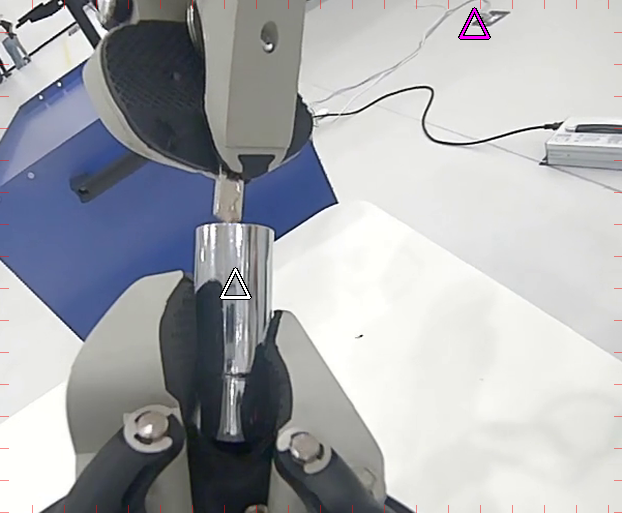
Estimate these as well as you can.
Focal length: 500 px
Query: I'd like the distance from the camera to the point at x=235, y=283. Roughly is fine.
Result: 11 centimeters
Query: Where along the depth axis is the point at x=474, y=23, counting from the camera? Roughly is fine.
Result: 253 centimeters
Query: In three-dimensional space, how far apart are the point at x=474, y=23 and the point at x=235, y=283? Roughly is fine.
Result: 275 centimeters
